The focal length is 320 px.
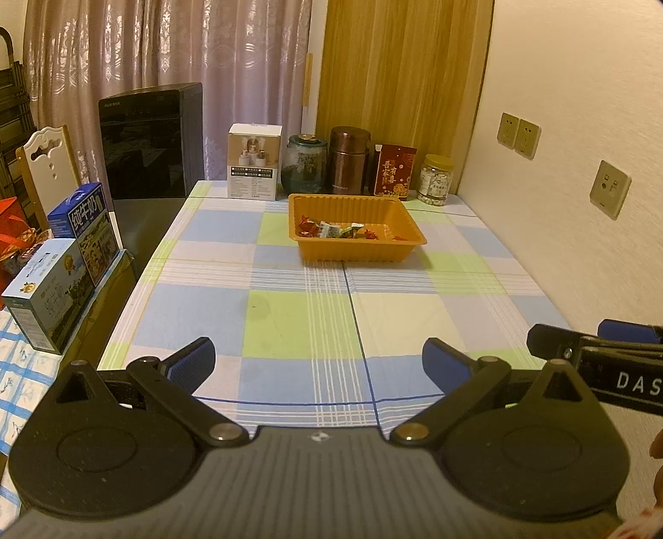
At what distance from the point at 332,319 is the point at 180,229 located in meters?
0.411

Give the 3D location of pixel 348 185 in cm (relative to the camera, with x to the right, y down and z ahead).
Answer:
(4.8, -23.4, 86.4)

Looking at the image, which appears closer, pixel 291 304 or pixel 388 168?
pixel 291 304

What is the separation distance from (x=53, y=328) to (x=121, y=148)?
2.027 feet

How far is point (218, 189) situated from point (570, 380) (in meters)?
0.910

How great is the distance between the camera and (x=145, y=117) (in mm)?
797

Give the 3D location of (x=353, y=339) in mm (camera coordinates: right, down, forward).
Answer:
(35, 106, 482)

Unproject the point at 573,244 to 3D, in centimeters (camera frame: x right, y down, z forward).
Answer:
(52.0, -5.1, 53.8)

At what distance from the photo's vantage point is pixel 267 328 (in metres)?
0.476

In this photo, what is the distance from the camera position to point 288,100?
1.490 meters

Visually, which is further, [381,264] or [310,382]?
[381,264]

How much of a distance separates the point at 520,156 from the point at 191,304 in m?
0.829

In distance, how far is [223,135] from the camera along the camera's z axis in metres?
1.588

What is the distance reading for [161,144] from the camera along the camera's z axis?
862 millimetres

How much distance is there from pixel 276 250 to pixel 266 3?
138.6 cm

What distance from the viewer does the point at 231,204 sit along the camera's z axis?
788mm

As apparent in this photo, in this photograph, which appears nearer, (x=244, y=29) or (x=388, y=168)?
(x=388, y=168)

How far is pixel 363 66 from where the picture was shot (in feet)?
2.464

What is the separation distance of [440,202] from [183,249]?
28.67 inches

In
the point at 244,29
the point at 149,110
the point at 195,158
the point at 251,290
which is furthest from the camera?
the point at 244,29

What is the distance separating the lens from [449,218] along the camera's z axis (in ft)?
2.853

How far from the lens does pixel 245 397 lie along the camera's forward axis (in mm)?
374

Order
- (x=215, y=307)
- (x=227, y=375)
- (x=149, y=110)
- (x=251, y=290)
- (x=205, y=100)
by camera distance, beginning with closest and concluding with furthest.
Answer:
(x=227, y=375) → (x=215, y=307) → (x=251, y=290) → (x=149, y=110) → (x=205, y=100)
